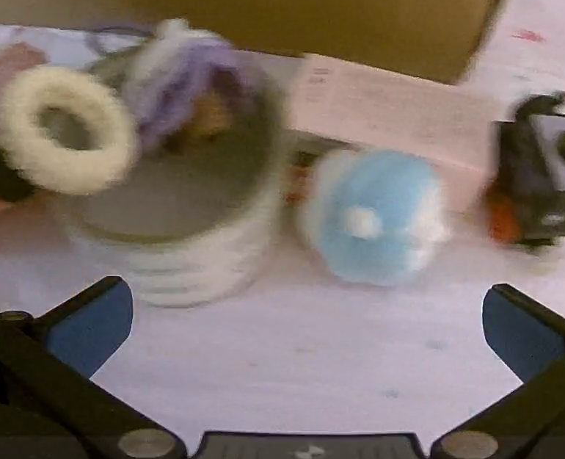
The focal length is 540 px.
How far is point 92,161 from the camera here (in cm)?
14.8

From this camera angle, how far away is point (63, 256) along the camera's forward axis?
0.632 feet

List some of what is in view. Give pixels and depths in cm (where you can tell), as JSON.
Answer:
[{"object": "tin", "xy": [181, 236], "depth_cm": 15.1}, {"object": "cream knitted ring", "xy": [68, 125]}, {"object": "blue plush ball", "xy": [371, 216], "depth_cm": 15.8}]

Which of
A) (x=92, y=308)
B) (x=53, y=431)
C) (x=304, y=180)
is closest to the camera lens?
(x=53, y=431)

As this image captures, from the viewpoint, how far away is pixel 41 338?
8.8 centimetres

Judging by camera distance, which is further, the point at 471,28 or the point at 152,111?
the point at 471,28

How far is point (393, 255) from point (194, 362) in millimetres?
74

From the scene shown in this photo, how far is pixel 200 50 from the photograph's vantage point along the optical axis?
0.154 m

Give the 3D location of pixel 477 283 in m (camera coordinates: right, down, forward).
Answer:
(0.071, 0.021, 0.193)

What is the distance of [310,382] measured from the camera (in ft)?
0.574

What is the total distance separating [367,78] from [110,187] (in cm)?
10.5

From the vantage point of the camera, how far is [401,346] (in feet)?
0.595

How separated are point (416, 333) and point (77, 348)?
0.396ft

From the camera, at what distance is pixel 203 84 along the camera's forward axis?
0.158 meters

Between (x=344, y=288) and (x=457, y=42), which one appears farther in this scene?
(x=457, y=42)

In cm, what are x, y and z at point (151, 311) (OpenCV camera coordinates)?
(-4.5, 2.9, 18.5)

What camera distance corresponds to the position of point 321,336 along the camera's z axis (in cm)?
18.3

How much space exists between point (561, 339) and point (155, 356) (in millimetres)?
130
